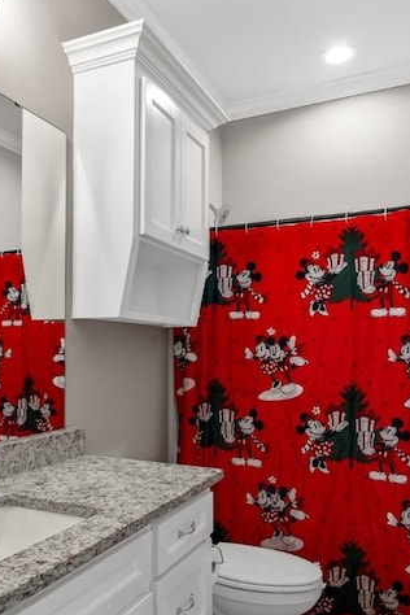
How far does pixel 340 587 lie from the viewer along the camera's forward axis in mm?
2503

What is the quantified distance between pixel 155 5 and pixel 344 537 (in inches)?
94.5

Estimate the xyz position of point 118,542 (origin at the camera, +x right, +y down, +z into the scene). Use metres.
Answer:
(-0.19, 0.51, 1.20)

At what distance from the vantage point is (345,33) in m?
2.76

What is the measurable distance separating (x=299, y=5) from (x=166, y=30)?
1.87ft

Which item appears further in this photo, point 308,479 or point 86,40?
point 308,479

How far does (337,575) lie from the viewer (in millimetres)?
2512

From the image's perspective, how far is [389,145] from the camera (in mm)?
3127

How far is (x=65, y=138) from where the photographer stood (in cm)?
201

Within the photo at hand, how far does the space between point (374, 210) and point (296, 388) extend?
33.0 inches

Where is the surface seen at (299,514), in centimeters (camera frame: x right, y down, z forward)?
(41, 94, 259)

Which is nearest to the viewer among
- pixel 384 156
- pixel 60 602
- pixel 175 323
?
pixel 60 602

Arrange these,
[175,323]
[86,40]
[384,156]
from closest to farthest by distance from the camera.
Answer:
[86,40] → [175,323] → [384,156]

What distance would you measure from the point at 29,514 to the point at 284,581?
43.9 inches

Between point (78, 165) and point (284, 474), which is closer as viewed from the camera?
point (78, 165)

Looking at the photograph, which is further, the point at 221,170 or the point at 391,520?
the point at 221,170

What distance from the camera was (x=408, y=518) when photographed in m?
2.45

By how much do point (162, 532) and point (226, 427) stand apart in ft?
4.33

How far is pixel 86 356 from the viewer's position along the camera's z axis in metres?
2.09

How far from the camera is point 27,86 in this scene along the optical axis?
6.10 ft

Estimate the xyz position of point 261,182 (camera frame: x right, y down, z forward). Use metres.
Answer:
(0.29, -0.68, 3.35)

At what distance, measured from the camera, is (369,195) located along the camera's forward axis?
10.3ft

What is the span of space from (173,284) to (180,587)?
1.32m
